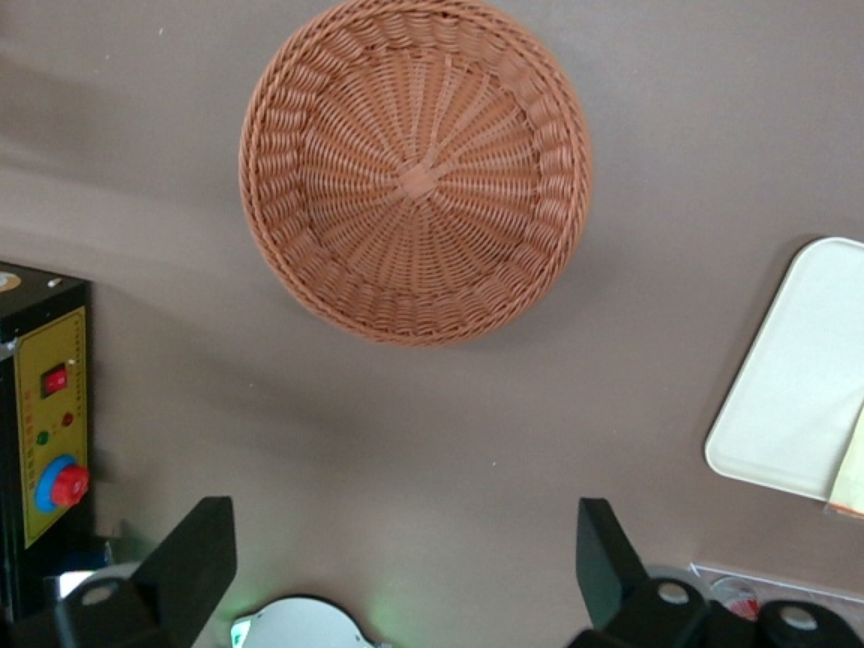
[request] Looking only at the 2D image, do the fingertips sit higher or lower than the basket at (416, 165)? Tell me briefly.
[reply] The fingertips are lower in the 2D image.
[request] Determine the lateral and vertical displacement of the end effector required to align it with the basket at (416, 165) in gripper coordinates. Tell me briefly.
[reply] Shift 0.019 m left and 0.129 m up.
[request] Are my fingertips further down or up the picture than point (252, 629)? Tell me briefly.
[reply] In the picture, the fingertips appear further up.
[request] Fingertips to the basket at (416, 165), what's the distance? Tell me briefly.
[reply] The basket at (416, 165) is 0.404 m away.
